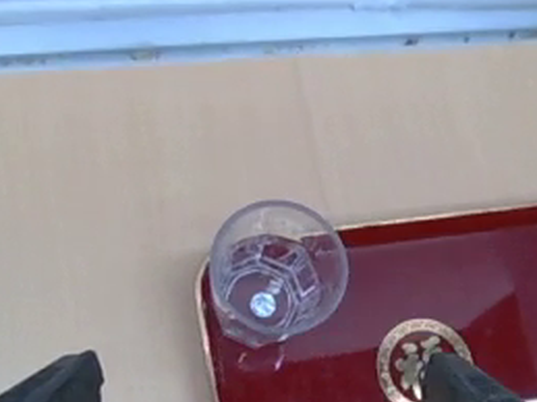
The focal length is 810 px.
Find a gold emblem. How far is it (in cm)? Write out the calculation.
Position in the image: (415, 340)
Opposite edges: (387, 397), (446, 327)
Apparent size = √((446 − 387)² + (397 − 327)²) = 92 px
True size ≈ 5.5 cm
Distance from the camera = focal length × true size ÷ apparent size = 810 × 5.5 ÷ 92 = 48.4 cm
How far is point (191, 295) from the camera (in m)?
0.450
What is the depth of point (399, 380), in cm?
45.5
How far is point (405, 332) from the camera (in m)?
0.465
